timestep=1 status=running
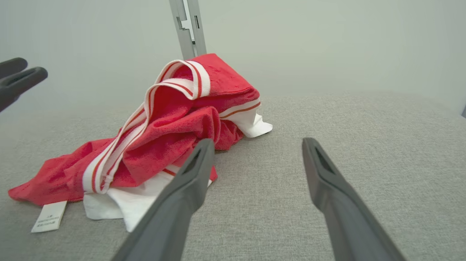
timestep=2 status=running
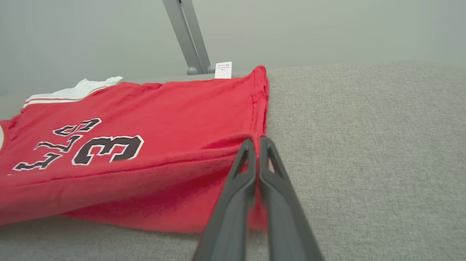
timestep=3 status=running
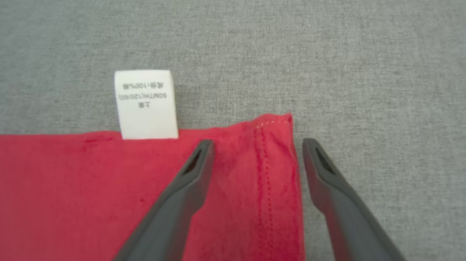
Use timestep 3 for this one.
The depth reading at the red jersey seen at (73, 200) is 4.3 inches.
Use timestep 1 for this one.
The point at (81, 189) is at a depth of 9.2 inches.
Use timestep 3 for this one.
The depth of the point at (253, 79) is 4.8 inches.
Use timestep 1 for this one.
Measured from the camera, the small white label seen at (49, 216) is 9.5 inches away.
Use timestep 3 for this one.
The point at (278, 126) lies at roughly 4.2 inches from the camera.
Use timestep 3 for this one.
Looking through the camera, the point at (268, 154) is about 4.1 inches away.
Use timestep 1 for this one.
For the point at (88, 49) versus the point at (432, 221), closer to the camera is the point at (432, 221).
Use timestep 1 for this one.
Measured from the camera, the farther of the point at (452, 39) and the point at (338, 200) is the point at (452, 39).
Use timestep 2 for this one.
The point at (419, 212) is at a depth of 6.0 inches.
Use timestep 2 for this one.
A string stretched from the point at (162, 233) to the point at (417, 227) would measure 7.5 inches.
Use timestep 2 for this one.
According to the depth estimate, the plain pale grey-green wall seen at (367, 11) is 20.2 inches from the camera.
